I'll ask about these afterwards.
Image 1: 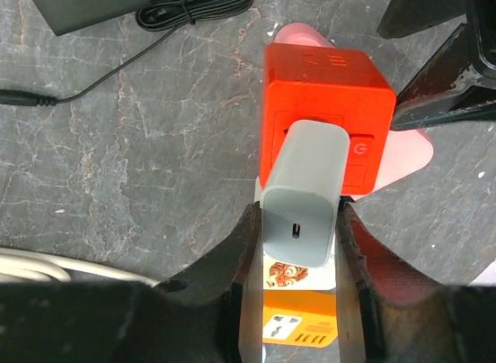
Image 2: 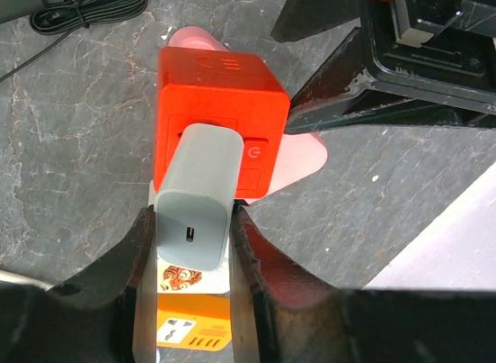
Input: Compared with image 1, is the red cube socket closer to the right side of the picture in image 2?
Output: No
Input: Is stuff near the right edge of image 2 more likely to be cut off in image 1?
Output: Yes
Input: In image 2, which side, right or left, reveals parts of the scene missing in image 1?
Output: Right
